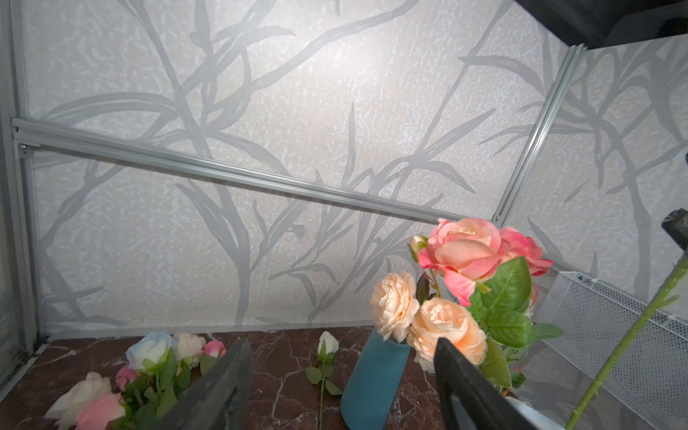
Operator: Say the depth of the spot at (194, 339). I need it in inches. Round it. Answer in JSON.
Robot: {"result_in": 20}
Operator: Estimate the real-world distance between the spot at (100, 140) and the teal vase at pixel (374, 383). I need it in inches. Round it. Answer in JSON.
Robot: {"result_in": 25}
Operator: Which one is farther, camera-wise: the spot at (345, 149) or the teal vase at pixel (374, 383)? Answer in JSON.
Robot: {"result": "spot at (345, 149)"}
